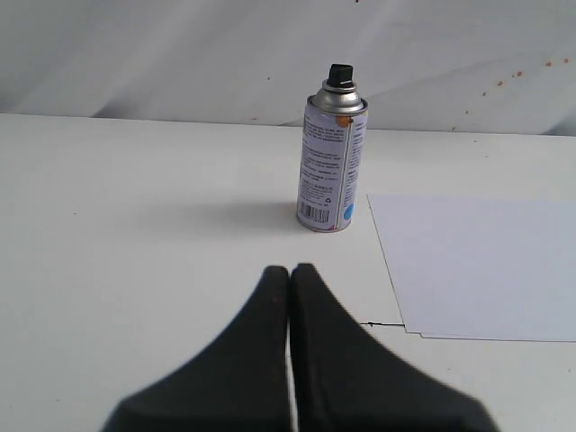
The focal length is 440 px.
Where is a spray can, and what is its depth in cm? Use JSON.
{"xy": [330, 161], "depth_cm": 41.8}
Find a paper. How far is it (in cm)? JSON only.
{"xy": [477, 265], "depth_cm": 42.7}
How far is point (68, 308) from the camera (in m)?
0.356
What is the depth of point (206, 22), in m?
0.607
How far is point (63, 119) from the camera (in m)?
0.672
